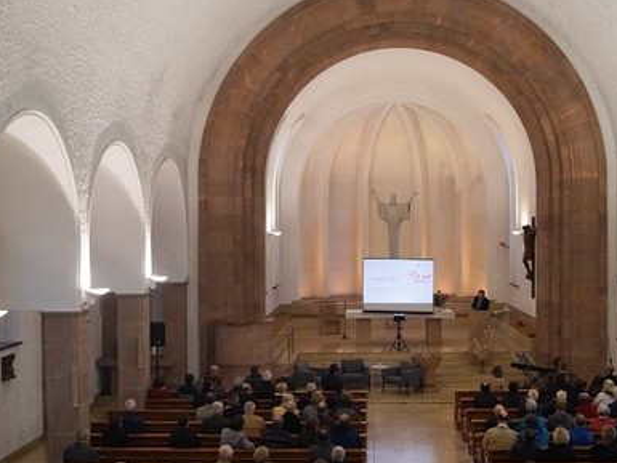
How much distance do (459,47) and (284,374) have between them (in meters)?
7.18

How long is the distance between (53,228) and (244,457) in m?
3.52

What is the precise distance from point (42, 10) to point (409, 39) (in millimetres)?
10336

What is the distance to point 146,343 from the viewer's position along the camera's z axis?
15.4m

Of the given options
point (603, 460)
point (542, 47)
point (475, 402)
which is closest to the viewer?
point (603, 460)

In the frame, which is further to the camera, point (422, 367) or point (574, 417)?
point (422, 367)

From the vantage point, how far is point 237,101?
18689 millimetres

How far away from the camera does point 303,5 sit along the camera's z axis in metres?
18.4

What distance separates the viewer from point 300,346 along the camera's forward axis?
2349 cm

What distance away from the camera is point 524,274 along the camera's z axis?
24907mm

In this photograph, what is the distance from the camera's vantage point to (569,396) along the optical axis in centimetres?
1390

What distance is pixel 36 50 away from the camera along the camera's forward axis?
33.1 ft

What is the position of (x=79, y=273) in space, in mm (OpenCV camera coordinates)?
(-2719, 496, 12146)

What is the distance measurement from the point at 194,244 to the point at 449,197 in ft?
46.5

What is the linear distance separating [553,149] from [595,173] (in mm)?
917

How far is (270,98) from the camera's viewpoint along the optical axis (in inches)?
741

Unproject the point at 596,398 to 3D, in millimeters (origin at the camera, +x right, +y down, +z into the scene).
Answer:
(4070, 2356, 13810)

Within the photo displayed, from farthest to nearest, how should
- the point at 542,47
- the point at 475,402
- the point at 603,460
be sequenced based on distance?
the point at 542,47, the point at 475,402, the point at 603,460

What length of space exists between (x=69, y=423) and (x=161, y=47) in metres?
5.37

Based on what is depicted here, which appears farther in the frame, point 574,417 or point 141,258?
point 141,258

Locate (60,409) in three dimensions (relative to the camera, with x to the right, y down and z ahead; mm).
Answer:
(-2984, 2147, 12324)

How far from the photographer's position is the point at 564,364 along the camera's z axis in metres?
18.3

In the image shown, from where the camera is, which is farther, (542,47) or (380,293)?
(380,293)
